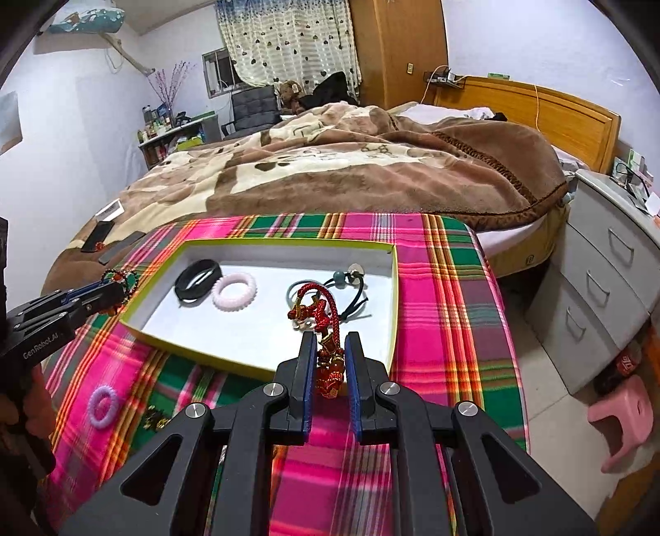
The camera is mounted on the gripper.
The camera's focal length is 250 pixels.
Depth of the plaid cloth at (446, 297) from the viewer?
0.235 metres

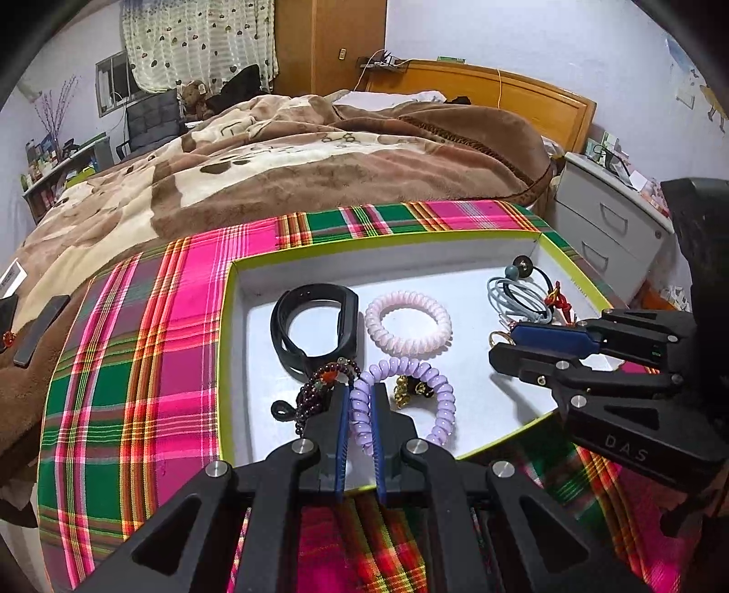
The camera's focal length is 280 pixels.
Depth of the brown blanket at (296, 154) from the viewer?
0.583 metres

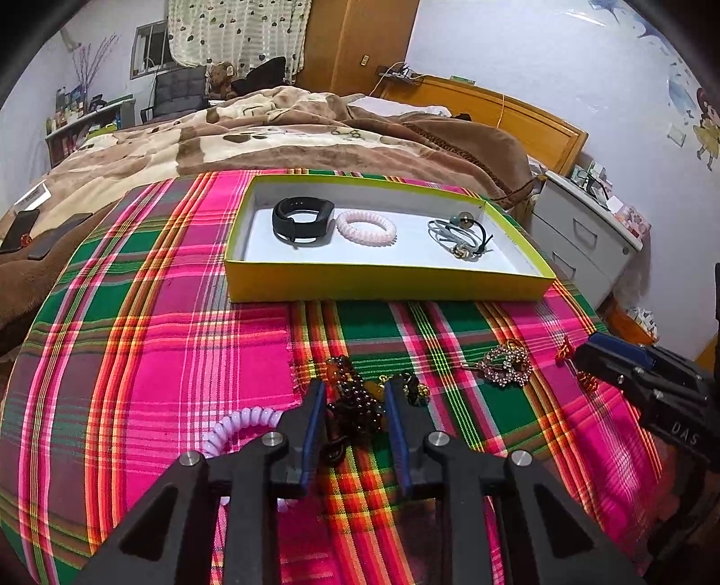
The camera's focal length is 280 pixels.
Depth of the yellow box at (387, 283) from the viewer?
0.180 metres

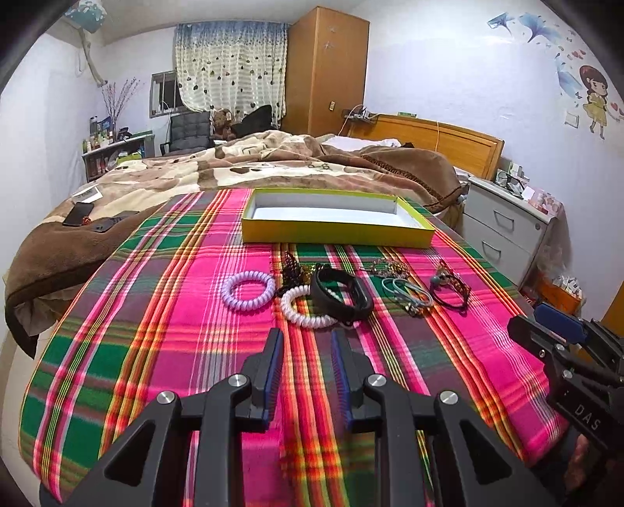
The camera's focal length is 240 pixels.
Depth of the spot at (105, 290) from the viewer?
0.203 metres

